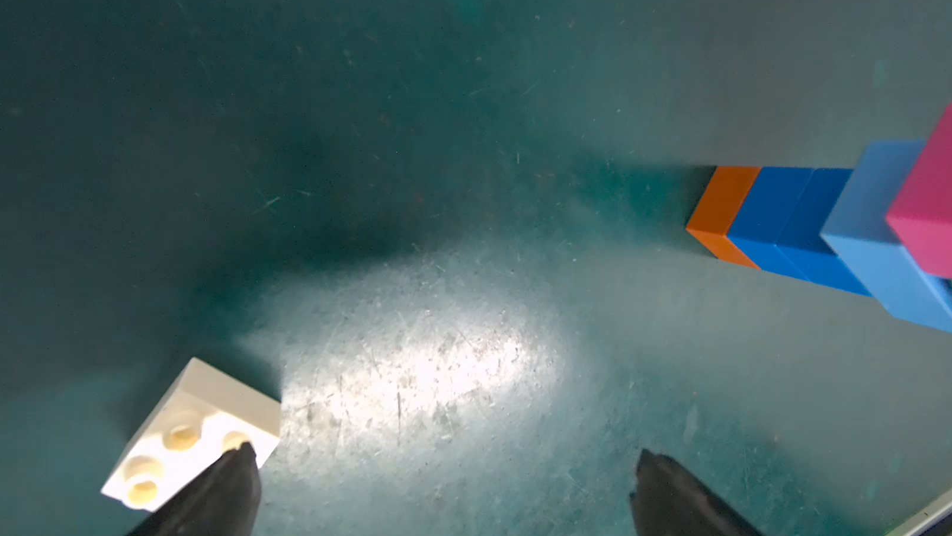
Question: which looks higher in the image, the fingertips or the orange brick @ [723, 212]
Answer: the orange brick @ [723, 212]

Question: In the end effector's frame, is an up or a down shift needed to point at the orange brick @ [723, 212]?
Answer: up

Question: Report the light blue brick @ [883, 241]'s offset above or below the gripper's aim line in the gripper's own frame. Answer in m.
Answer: up by 0.043 m

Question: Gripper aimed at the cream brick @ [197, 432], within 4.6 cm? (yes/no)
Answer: no

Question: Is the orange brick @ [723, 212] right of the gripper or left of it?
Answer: right

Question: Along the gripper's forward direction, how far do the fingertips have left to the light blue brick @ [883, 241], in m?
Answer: 0.034 m

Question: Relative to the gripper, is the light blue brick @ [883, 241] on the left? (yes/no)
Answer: no

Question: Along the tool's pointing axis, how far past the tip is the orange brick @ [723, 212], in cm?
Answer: 9.2 cm

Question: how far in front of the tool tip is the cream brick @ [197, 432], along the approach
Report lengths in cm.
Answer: 1.2 cm

